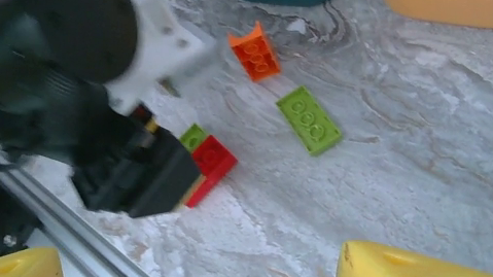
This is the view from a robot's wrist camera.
1. Would the oblong green brick at x=310, y=122 have a bigger row number than the orange brick at x=253, y=53 in an image array where row 0 is the top?
yes
2. Ranked by vertical place in the image, with rank 1 nearest the top edge, which of the oblong green brick at x=310, y=122 or the orange brick at x=253, y=53 has the lower-numbered rank?
the orange brick
